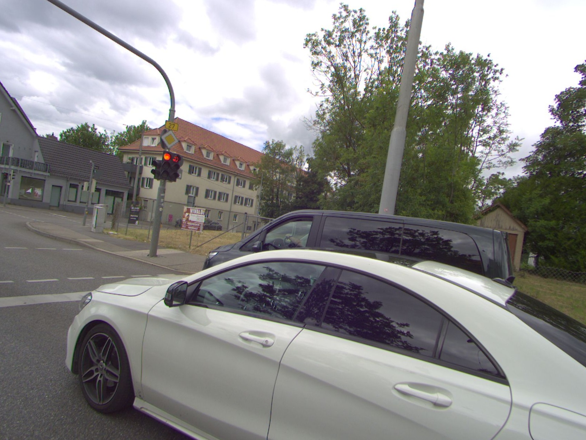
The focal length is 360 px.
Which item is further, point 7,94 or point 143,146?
point 143,146

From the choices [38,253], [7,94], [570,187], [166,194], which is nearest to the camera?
[38,253]

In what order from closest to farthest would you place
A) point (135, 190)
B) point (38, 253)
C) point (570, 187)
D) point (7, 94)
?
point (38, 253) < point (570, 187) < point (7, 94) < point (135, 190)

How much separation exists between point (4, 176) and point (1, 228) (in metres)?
27.8

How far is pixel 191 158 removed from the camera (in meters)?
51.7

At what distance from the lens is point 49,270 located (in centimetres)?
766

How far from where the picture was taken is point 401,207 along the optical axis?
10.4 metres

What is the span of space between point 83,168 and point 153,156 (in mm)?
10486

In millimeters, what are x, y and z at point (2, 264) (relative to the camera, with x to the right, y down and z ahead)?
(-6016, 897, 7586)

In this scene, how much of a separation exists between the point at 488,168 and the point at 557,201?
417 cm

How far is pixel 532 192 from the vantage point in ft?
68.9

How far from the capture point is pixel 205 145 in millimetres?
56260

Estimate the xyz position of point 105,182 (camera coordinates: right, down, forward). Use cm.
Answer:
(-2156, -411, 4215)

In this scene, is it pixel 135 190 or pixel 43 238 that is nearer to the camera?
pixel 43 238

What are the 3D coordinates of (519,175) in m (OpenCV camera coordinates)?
(12.91, -2.45, 20.44)

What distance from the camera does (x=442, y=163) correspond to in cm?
1144

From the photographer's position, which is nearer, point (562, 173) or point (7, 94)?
point (562, 173)

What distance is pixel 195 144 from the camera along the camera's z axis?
5320 cm

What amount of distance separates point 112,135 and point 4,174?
31.0 metres

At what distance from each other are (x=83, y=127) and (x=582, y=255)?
2185 inches

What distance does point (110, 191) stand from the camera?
150ft

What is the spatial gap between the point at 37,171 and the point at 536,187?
139 ft

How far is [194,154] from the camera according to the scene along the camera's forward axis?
176 feet
